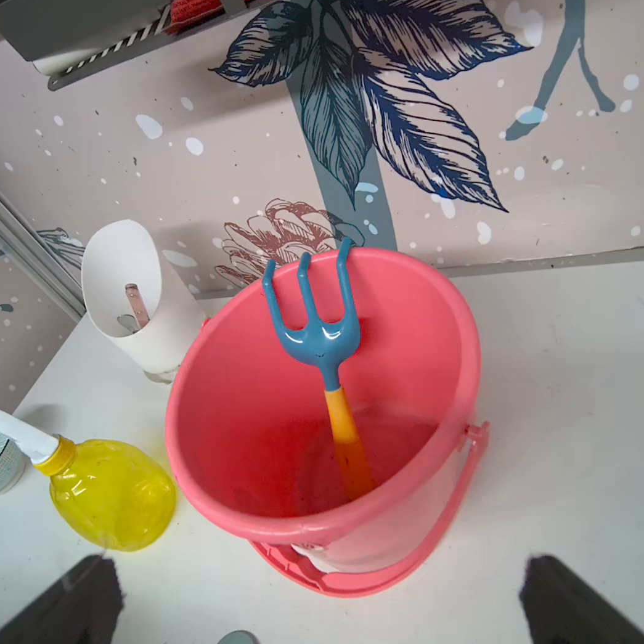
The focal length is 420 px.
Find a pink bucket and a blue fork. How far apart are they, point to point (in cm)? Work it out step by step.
Pink bucket: pixel (432, 333), depth ≈ 31.2 cm
Blue fork: pixel (320, 339), depth ≈ 33.4 cm
Offset across the image ≈ 8.4 cm
Depth offset = 33.4 - 31.2 = 2.2 cm
Straight-line distance = sqrt(offset across the image^2 + depth offset^2) = sqrt(8.4^2 + 2.2^2) = 8.7 cm
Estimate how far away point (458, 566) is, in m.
0.331
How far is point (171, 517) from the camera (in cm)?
44.3
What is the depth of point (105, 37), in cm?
31.7
